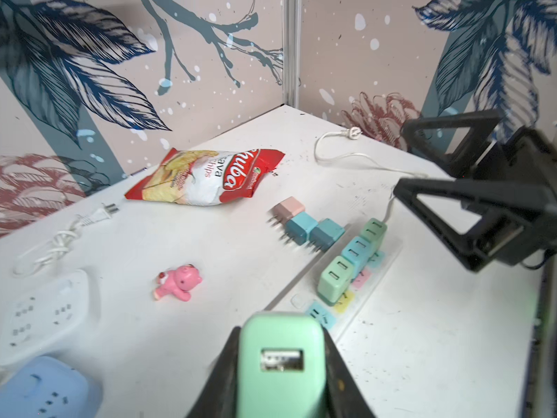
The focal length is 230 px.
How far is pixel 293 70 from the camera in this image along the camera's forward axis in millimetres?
769

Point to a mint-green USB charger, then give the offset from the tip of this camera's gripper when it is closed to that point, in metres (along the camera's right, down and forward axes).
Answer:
(280, 356), offset (0.001, -0.008, -0.024)

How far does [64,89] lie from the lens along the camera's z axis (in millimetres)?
426

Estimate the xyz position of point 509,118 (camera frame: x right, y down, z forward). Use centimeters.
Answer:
(46.5, -17.1, 46.7)

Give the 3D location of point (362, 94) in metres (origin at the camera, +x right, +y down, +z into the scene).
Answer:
(0.235, -0.301, 0.652)

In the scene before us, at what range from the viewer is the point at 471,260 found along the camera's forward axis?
0.17 m

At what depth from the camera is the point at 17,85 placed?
1.256ft

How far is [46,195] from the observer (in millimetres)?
470

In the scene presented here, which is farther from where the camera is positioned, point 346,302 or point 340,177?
point 340,177

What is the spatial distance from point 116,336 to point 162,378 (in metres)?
0.09

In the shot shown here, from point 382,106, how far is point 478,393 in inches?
23.03

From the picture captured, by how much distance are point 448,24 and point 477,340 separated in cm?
52.4

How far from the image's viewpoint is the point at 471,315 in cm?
32.0

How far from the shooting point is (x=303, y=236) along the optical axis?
1.269ft

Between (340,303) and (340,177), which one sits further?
(340,177)

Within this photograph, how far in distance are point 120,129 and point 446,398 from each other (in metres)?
0.69

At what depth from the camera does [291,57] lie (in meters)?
0.74

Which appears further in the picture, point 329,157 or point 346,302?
point 329,157
